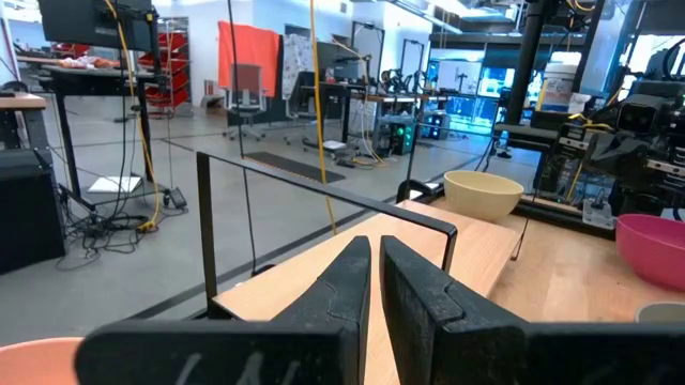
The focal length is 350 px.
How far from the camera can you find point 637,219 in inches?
21.85

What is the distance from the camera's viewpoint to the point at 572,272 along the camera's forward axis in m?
0.51

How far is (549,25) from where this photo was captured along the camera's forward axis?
1144 millimetres

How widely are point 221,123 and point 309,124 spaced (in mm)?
1261

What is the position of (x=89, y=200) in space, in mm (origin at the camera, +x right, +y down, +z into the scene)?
(-1806, 33, 2424)

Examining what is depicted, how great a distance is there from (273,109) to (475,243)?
15.191 ft

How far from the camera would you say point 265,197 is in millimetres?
3017

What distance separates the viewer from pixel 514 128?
1.07m

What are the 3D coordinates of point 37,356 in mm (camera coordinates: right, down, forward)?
(-174, 91, 195)

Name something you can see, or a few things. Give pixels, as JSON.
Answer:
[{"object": "shelf", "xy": [320, 193]}]

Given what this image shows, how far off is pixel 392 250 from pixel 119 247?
93.34 inches

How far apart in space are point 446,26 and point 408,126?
1.40 metres

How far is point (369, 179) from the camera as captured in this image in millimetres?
3683

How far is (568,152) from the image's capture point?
1.868 feet

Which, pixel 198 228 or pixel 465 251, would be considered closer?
pixel 465 251

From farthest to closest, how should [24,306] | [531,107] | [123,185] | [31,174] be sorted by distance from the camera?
[123,185] → [31,174] → [24,306] → [531,107]

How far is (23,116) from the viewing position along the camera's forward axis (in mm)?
1888

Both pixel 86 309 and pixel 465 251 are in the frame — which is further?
pixel 86 309
